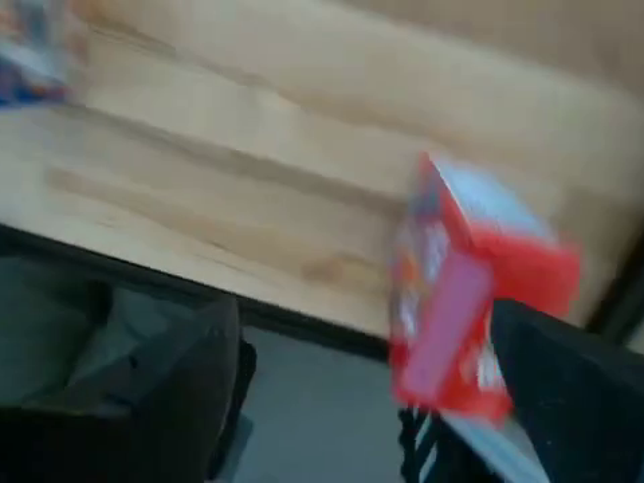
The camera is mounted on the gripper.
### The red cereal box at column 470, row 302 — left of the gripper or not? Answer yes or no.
no

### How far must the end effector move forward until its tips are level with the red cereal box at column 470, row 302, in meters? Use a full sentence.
The remaining forward travel before the fingers are even with the red cereal box at column 470, row 302 is 0.027 meters.

